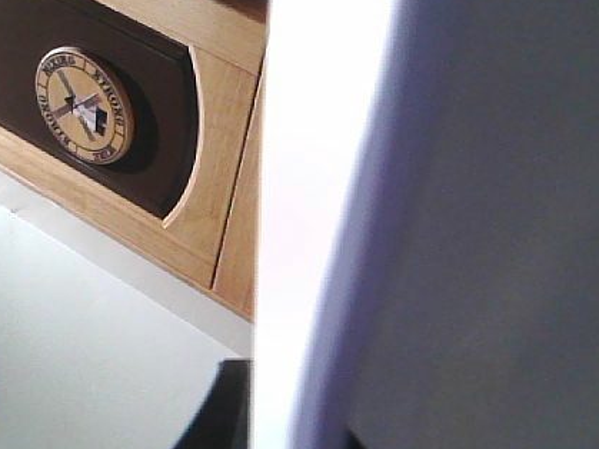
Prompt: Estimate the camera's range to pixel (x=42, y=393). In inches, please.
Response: 54.3 inches.

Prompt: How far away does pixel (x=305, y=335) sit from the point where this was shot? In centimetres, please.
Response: 7.6 centimetres.

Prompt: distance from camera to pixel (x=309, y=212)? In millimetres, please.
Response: 77 millimetres.

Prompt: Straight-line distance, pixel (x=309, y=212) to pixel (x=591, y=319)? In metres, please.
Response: 0.263 metres.

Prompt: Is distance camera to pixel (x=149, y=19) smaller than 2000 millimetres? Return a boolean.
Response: True

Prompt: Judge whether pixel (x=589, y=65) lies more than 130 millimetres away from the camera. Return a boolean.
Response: True

